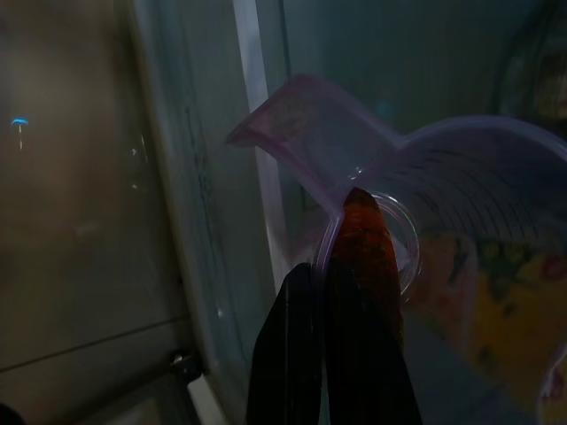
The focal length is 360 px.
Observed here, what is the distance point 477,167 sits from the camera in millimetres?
118

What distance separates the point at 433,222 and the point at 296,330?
0.334 feet

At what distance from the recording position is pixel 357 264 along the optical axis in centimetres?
10.5

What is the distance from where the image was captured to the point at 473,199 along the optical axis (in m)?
0.13

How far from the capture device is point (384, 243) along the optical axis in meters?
0.11

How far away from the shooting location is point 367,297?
0.265ft

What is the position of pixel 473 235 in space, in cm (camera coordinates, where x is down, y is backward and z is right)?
(1.2, -14.2, 7.8)

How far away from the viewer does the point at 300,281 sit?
0.09 m

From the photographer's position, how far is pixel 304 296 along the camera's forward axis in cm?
8.3

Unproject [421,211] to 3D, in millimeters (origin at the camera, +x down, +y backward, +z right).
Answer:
(2, -152, 61)

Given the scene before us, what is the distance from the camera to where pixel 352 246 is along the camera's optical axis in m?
0.11

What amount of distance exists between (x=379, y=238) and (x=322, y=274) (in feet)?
0.08

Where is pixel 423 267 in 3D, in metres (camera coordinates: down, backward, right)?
(0.029, -0.161, 0.065)

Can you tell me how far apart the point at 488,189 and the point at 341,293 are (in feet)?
0.26

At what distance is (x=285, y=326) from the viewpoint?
2.93 inches
